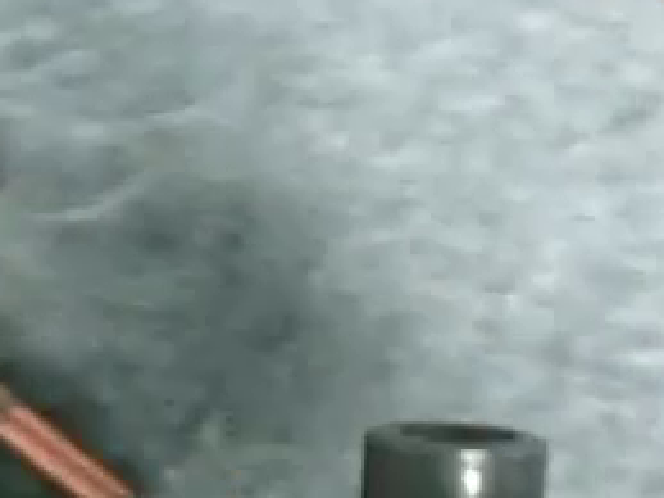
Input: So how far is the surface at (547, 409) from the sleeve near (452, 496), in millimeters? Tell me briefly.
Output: Estimated: 94 mm.
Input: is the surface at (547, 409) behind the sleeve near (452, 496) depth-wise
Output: yes
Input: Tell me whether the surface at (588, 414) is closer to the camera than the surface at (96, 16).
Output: yes
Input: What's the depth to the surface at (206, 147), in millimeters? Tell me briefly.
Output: Roughly 225 mm from the viewpoint.
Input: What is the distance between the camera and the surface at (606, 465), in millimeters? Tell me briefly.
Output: Roughly 194 mm.
